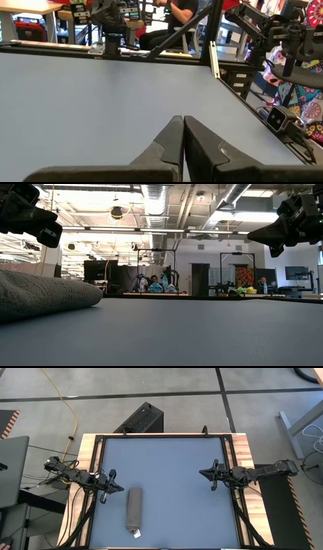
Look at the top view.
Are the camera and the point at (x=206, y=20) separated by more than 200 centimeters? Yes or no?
No.
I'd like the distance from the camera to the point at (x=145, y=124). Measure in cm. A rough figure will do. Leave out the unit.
39
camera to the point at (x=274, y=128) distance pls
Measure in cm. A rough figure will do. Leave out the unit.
41
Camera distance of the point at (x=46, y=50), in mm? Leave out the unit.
686
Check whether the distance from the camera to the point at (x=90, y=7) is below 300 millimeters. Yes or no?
No.
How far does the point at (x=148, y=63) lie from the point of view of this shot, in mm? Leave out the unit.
741
